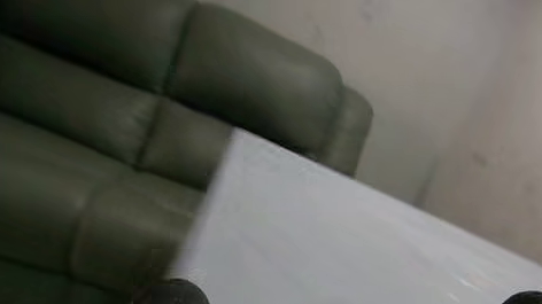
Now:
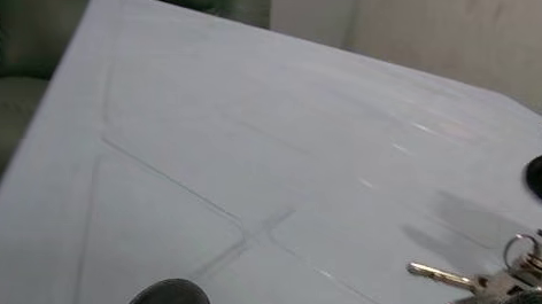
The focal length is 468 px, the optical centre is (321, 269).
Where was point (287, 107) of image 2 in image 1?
[353, 237]
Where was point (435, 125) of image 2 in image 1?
[468, 276]
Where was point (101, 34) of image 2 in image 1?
[236, 164]
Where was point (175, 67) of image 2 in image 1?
[281, 194]
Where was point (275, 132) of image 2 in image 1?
[340, 252]
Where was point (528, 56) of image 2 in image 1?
out of view
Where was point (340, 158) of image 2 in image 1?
[382, 279]
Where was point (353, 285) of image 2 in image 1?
out of view
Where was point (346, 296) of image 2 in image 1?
out of view
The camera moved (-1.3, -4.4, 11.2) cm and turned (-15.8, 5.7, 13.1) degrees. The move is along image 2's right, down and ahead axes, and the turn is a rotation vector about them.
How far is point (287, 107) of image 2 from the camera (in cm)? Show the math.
Match in image 1: (353, 237)
Lens distortion: small
Without the rotation = (353, 237) rotated by (15.8, -5.7, -13.1) degrees = (283, 101)
Disparity in y = 101 - 107 = -6 px, too small to triangulate
Depth: about 39.7 cm
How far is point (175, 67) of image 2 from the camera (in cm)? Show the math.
Match in image 1: (281, 194)
Lens distortion: small
Without the rotation = (281, 194) rotated by (15.8, -5.7, -13.1) degrees = (195, 69)
Disparity in x = 195 - 175 = 20 px
Pixels from centre = 195 - 321 = -126 px
Depth = (focal length * move right - pixels from centre * move ahead) / disparity = (468 * (-1.3) - (-126) * 11.2) / 20 = (-608.4 - (-1411.2)) / 20 = 802.8 / 20 = 40.1 cm
